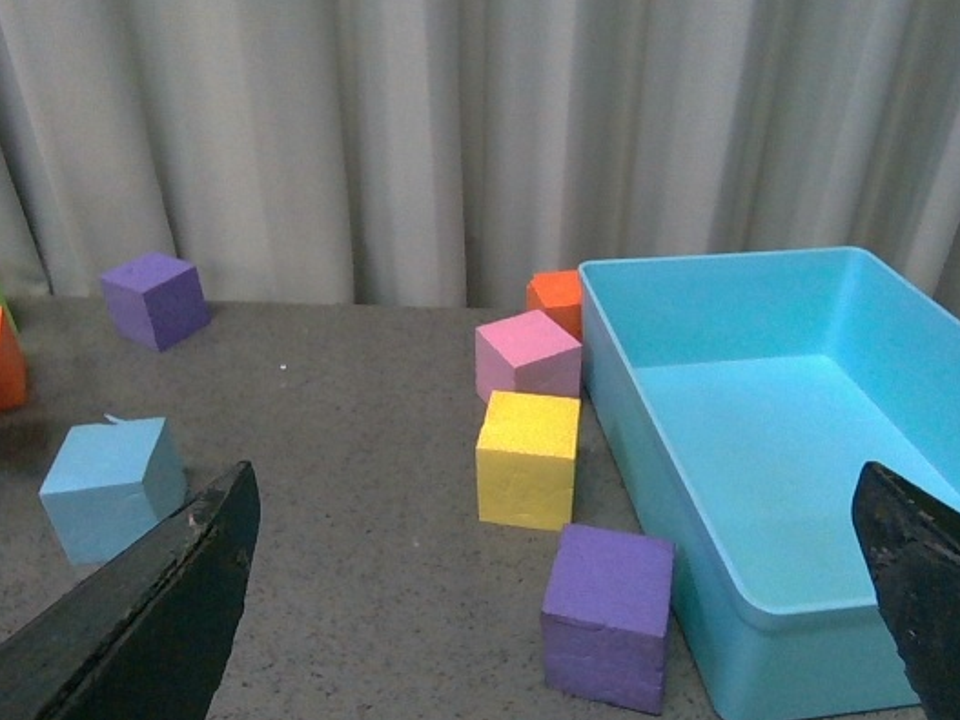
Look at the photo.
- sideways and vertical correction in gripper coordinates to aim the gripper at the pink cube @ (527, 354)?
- 0.9 inches right, 8.2 inches down
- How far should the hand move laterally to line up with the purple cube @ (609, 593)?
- 2.0 inches right
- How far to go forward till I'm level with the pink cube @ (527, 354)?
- 13.9 inches
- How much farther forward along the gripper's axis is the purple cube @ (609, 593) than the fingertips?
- 6.1 inches
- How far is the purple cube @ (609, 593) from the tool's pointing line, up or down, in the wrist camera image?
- 8.3 inches down
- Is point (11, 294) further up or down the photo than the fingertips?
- up
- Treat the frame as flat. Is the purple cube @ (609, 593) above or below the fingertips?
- below
